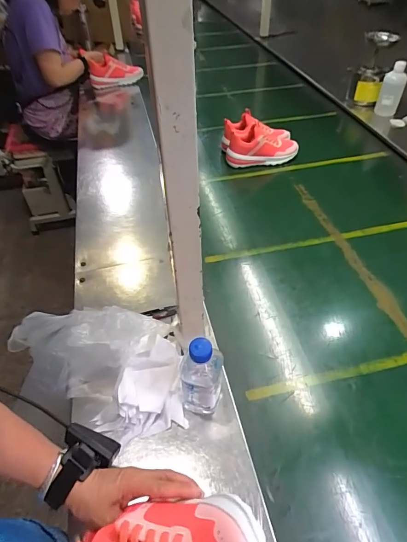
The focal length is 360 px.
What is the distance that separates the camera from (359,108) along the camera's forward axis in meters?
1.37

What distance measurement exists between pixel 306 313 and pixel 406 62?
100.6cm

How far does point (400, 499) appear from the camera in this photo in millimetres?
516

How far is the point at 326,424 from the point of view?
23.44 inches

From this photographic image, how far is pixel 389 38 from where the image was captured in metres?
1.23

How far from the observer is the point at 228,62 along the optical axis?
192.4 cm

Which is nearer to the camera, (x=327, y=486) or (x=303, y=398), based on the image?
(x=327, y=486)

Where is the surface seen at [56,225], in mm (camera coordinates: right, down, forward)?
(-765, -239, 1880)

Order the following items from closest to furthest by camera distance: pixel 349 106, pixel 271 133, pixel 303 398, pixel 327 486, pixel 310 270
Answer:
pixel 327 486
pixel 303 398
pixel 310 270
pixel 271 133
pixel 349 106

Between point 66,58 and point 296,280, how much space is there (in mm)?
1324

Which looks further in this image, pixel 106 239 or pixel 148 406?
pixel 106 239

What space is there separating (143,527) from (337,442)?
0.36 meters

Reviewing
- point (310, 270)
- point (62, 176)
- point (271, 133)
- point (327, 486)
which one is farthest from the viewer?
point (62, 176)

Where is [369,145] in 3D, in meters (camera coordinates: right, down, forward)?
(0.609, -0.462, 1.326)

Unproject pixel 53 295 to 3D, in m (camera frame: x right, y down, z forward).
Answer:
(-0.703, 0.113, 1.689)

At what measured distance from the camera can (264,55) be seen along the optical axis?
184.9 centimetres

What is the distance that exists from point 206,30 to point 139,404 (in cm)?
215.6

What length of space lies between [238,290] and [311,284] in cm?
16.5

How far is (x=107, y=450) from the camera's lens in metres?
0.46

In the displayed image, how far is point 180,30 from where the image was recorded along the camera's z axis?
309 mm

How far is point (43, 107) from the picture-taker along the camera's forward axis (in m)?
1.46

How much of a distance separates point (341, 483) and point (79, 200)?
0.91 metres

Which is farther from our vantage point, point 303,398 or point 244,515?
point 303,398
